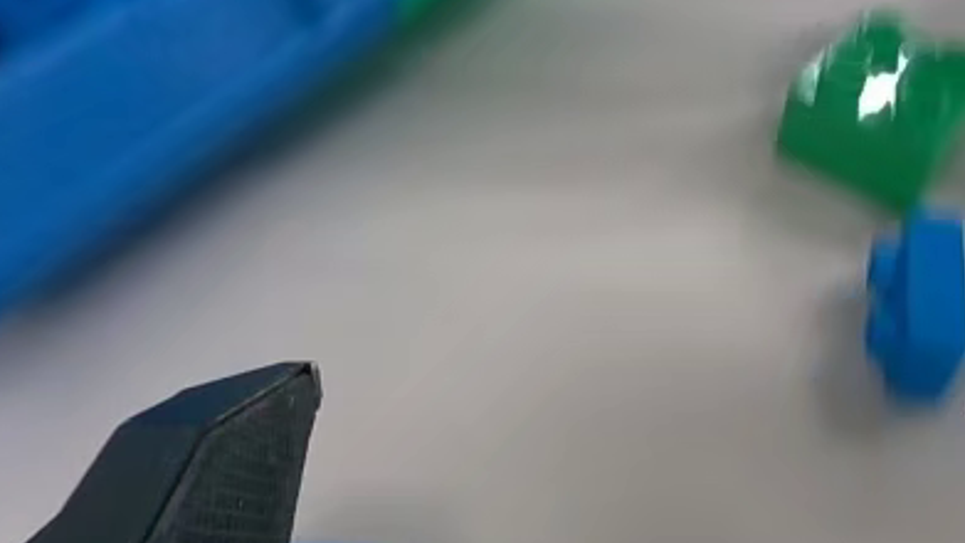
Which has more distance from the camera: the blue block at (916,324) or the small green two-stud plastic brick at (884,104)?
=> small green two-stud plastic brick
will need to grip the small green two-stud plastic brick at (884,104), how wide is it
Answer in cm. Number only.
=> 3.4
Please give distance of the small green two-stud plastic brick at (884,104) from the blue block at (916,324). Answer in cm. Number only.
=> 5.4
